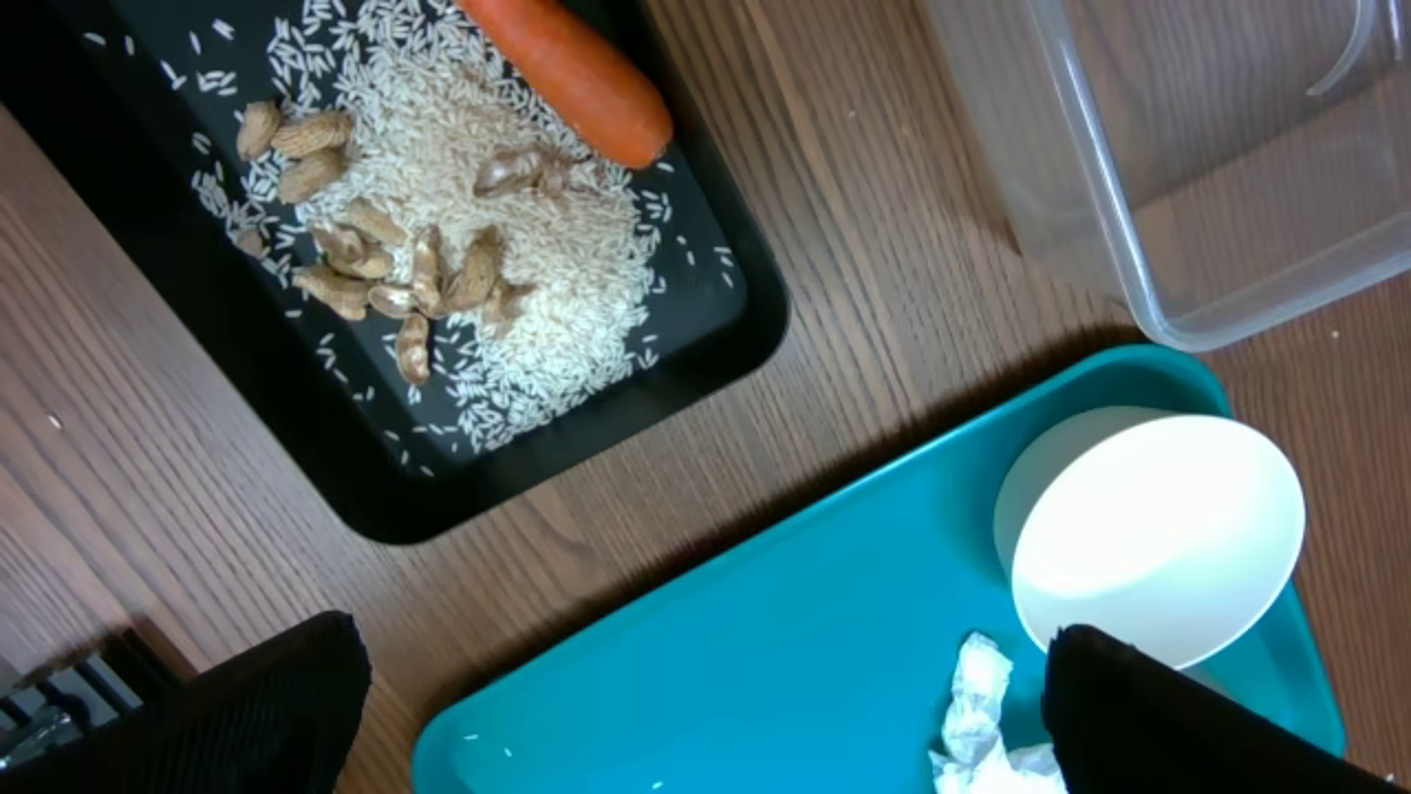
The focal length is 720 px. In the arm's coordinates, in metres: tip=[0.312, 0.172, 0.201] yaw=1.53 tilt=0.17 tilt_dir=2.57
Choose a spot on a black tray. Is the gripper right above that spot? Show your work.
Black tray: pixel (91, 98)
Where the gripper would land: (663, 325)
Error right in the picture ≈ -0.196 m
Error up in the picture ≈ 0.082 m
Picture right, in the arm's axes = (cos(yaw), sin(yaw)) = (cos(1.53), sin(1.53)) = (0.041, 0.999)
Picture up, in the arm's axes = (-sin(yaw), cos(yaw)) = (-0.999, 0.041)
Move = error right · picture right + error up · picture up = -0.196 · (0.041, 0.999) + 0.082 · (-0.999, 0.041) = (-0.090, -0.192) m
Goal = tip + move = (0.312, 0.172) + (-0.090, -0.192) = (0.222, -0.020) m
Distance to move = √((-0.090)² + (-0.192)²) = 0.212 m
Lined up (within 0.02 m)? 0.212 ≥ 0.02, so no
